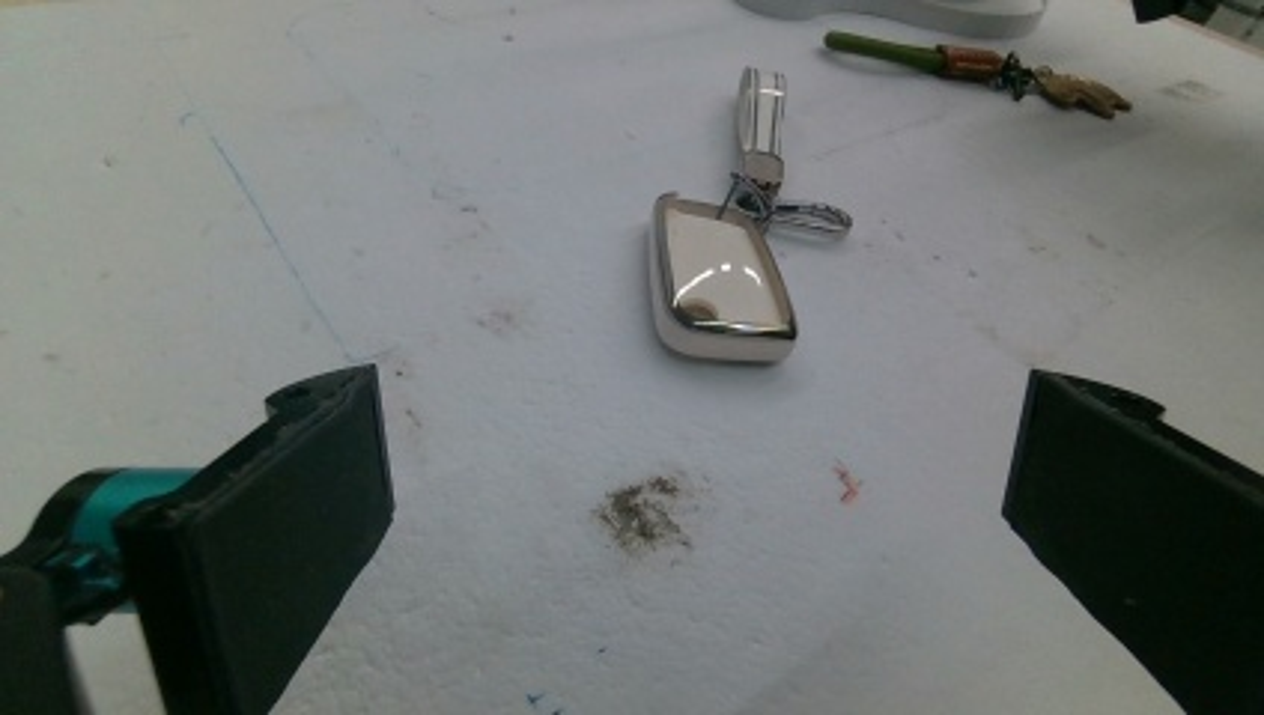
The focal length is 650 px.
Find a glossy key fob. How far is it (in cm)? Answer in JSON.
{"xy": [716, 290], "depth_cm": 19.3}
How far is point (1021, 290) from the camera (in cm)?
24.0
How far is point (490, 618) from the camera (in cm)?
13.6
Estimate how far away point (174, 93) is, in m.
0.250
